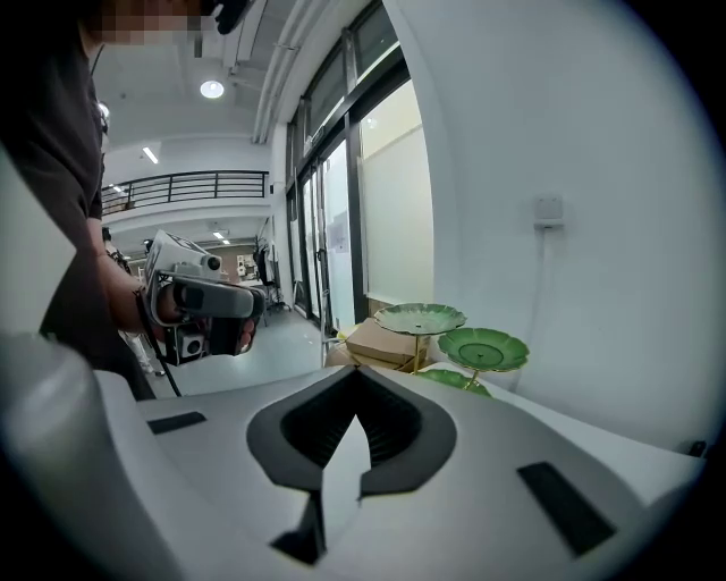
The camera depth at the point at column 396, row 158 is 1.08 m.
The camera depth at the point at column 285, row 296 is 3.73 m.
The camera depth at the point at column 318, row 236 is 2.21 m.
